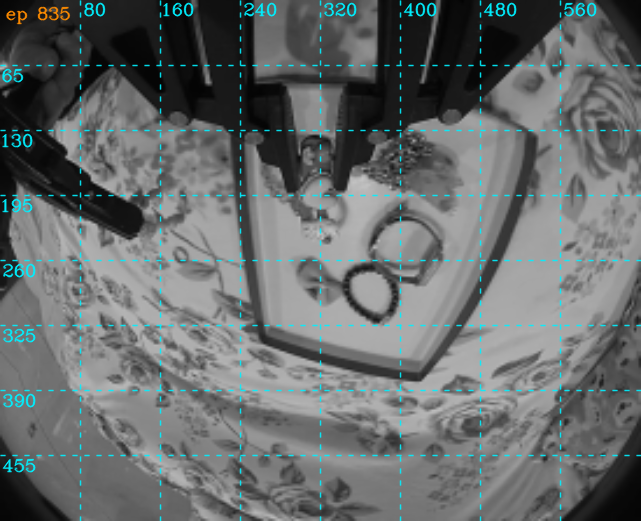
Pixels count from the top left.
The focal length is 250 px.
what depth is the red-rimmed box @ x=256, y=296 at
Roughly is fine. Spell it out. Twenty-six centimetres.
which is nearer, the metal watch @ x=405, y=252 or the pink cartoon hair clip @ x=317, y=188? The pink cartoon hair clip.
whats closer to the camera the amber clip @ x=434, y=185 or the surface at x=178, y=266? The amber clip @ x=434, y=185.
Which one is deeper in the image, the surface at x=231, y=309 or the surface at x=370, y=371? The surface at x=231, y=309.
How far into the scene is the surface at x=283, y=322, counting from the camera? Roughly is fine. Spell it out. Thirty centimetres.
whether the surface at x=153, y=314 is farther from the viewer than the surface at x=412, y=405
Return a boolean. True
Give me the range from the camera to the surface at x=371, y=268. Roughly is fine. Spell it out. Twenty-one centimetres.
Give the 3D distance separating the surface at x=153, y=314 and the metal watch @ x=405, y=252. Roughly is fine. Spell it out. Forty-nine centimetres.
